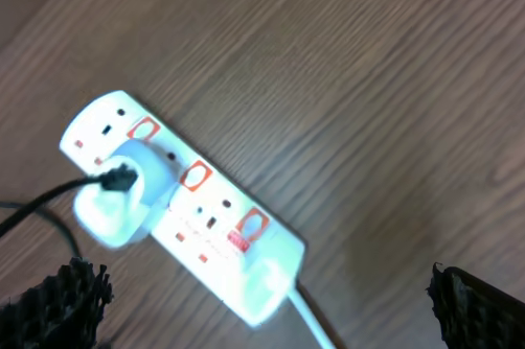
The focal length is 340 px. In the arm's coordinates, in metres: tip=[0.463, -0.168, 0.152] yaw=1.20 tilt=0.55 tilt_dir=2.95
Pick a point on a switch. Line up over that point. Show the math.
Switch: pixel (192, 177)
Spot straight below the gripper: (300, 231)
Error right in the image: about -0.076 m
Error up in the image: about 0.039 m
Image right, in the arm's axes = (cos(yaw), sin(yaw)) = (cos(1.20), sin(1.20)) = (0.362, 0.932)
Image up, in the arm's axes = (-sin(yaw), cos(yaw)) = (-0.932, 0.362)
Move = error right * image right + error up * image up = -0.076 * (0.362, 0.932) + 0.039 * (-0.932, 0.362) = (-0.064, -0.057) m
Target = tip + move = (0.463, -0.168) + (-0.064, -0.057) = (0.399, -0.225) m
Length of the move = sqrt((-0.064)^2 + (-0.057)^2) = 0.086 m
Lined up before the move (within 0.02 m)? 0.086 >= 0.02, so no
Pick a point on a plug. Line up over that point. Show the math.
Plug: pixel (116, 193)
Spot straight below the gripper: (300, 231)
Error right in the image: about -0.114 m
Error up in the image: about 0.026 m
Image right, in the arm's axes = (cos(yaw), sin(yaw)) = (cos(1.20), sin(1.20)) = (0.362, 0.932)
Image up, in the arm's axes = (-sin(yaw), cos(yaw)) = (-0.932, 0.362)
Move = error right * image right + error up * image up = -0.114 * (0.362, 0.932) + 0.026 * (-0.932, 0.362) = (-0.066, -0.097) m
Target = tip + move = (0.463, -0.168) + (-0.066, -0.097) = (0.397, -0.265) m
Length of the move = sqrt((-0.066)^2 + (-0.097)^2) = 0.117 m
Lined up before the move (within 0.02 m)? 0.117 >= 0.02, so no
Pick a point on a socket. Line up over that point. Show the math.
Socket: pixel (185, 213)
Spot straight below the gripper: (300, 231)
Error right in the image: about -0.081 m
Error up in the image: about 0.012 m
Image right, in the arm's axes = (cos(yaw), sin(yaw)) = (cos(1.20), sin(1.20)) = (0.362, 0.932)
Image up, in the arm's axes = (-sin(yaw), cos(yaw)) = (-0.932, 0.362)
Move = error right * image right + error up * image up = -0.081 * (0.362, 0.932) + 0.012 * (-0.932, 0.362) = (-0.041, -0.071) m
Target = tip + move = (0.463, -0.168) + (-0.041, -0.071) = (0.422, -0.239) m
Length of the move = sqrt((-0.041)^2 + (-0.071)^2) = 0.082 m
Lined up before the move (within 0.02 m)? 0.082 >= 0.02, so no
